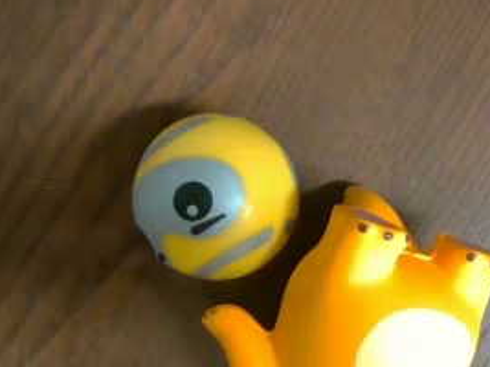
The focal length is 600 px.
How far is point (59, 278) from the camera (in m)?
0.255
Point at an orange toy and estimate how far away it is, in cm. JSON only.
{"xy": [356, 366], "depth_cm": 17.8}
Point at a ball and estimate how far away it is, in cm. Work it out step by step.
Position in the image: (213, 195)
Endpoints: (177, 271), (251, 123)
Apparent size = √((251 − 177)² + (271 − 123)²) = 165 px
Real size ≈ 5.6 cm
Depth = focal length × real size ÷ apparent size = 600 × 5.6 ÷ 165 = 20.4 cm
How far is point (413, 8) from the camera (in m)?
0.235
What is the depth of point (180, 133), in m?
0.198
